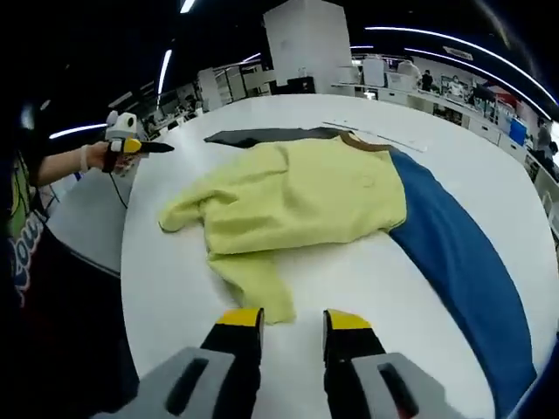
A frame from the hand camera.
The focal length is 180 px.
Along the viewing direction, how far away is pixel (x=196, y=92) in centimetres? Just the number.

399.3

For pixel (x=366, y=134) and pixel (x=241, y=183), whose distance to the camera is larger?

pixel (x=366, y=134)

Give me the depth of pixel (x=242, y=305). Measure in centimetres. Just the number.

13.7

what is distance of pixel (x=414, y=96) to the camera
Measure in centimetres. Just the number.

136.8

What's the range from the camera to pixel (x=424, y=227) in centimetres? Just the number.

15.5

